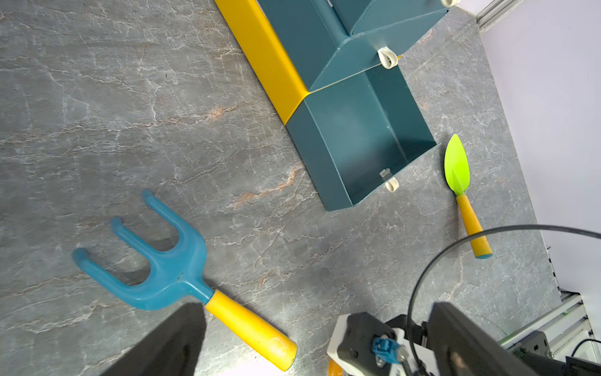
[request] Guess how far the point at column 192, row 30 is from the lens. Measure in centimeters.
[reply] 29.6 centimeters
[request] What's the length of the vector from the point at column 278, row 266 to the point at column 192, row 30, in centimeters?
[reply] 28.7 centimeters
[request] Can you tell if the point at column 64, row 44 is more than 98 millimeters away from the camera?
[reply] yes
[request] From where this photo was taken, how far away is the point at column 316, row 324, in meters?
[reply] 0.281 meters
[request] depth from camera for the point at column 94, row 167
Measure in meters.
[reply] 0.232 meters
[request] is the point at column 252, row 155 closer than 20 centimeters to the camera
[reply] no
